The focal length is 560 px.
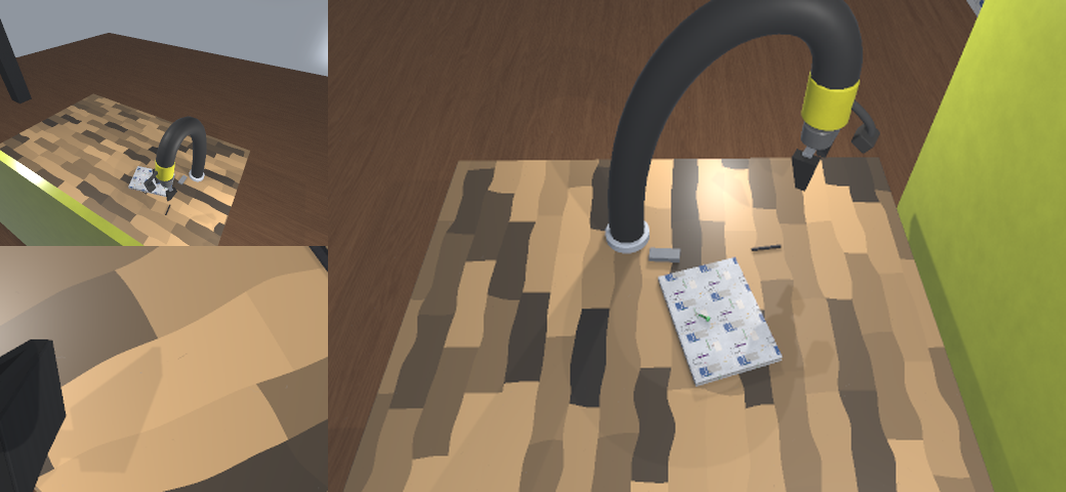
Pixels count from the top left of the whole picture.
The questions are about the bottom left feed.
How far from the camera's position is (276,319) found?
341 millimetres

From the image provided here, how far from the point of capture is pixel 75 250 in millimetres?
334

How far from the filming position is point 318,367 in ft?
1.170

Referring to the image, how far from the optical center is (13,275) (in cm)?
35.0

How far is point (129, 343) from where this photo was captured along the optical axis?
1.201 feet

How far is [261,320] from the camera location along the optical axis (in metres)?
0.343

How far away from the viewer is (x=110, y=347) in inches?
14.55
